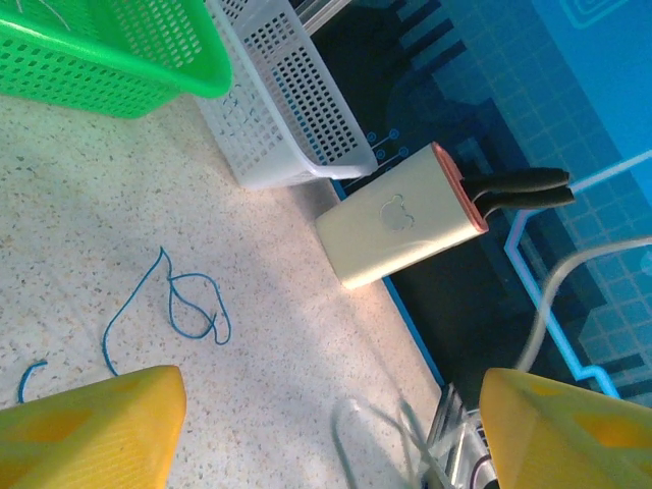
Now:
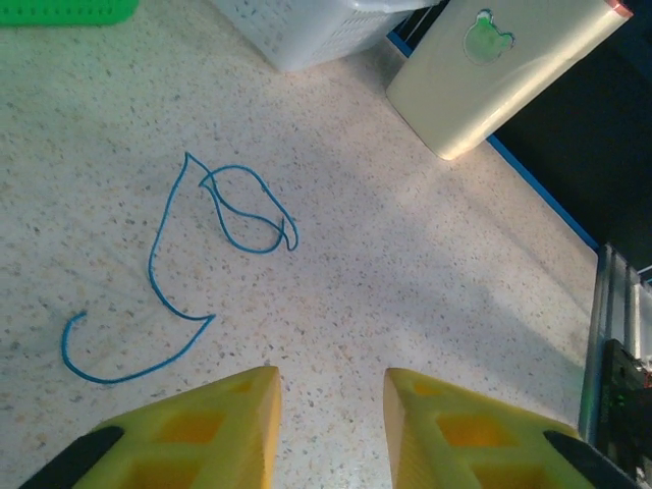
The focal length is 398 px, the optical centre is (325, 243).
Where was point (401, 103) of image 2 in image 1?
[325, 234]
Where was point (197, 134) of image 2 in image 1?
[166, 226]
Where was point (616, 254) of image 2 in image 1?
[456, 393]
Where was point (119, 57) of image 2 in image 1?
[122, 146]
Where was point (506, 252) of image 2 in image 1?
[375, 375]
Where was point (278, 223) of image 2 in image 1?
[210, 315]
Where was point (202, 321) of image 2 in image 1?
hidden
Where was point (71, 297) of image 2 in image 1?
[36, 346]
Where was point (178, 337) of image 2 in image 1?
hidden
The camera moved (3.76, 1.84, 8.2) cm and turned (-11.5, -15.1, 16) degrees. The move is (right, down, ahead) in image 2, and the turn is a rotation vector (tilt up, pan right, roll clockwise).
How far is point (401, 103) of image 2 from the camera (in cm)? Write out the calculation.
In image 1: (325, 234)
Lens distortion: small
With the camera's turn undone = (325, 234) rotated by (11.5, 15.1, -16) degrees = (418, 137)
Parallax in y = 137 - 103 = 34 px
Pixels from centre = 137 - 243 = -106 px
Depth = (focal length * move down - pixels from centre * move ahead) / parallax = (398 * 1.84 - (-106) * 8.2) / 34 = (732.32 - (-869.2)) / 34 = 1601.52 / 34 = 47.1 cm
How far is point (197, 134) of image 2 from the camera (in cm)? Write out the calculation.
In image 1: (166, 226)
Lens distortion: small
With the camera's turn undone = (166, 226) rotated by (11.5, 15.1, -16) degrees = (266, 177)
Parallax in x = 266 - 197 = 69 px
Pixels from centre = 266 - 325 = -59 px
Depth = (focal length * move right - pixels from centre * move ahead) / parallax = (398 * 3.76 - (-59) * 8.2) / 69 = (1496.48 - (-483.8)) / 69 = 1980.28 / 69 = 28.7 cm
